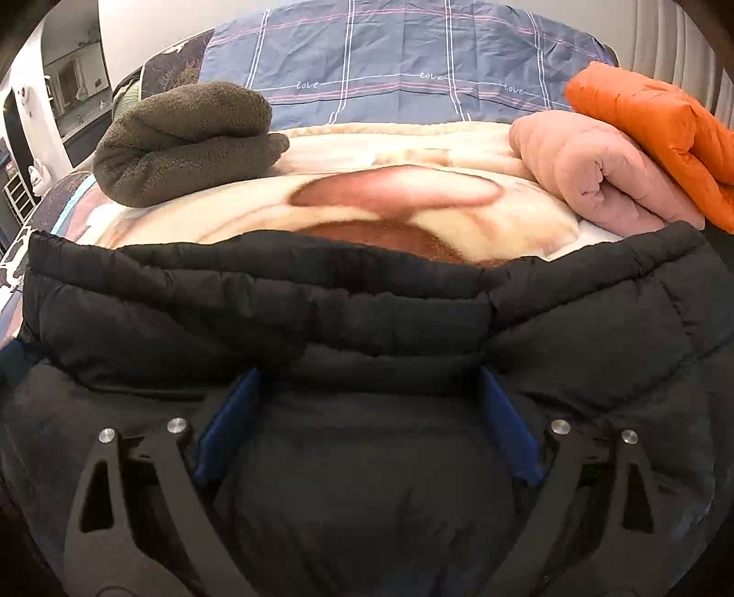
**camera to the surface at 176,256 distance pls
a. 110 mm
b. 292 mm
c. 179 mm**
a

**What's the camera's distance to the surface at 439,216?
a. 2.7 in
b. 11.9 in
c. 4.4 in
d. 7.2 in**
d

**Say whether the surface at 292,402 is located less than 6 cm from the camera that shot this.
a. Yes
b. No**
b

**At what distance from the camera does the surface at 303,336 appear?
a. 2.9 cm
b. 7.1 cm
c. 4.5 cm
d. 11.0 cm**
d

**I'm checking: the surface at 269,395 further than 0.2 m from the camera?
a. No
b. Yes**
a

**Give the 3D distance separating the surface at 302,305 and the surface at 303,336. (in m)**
0.013 m

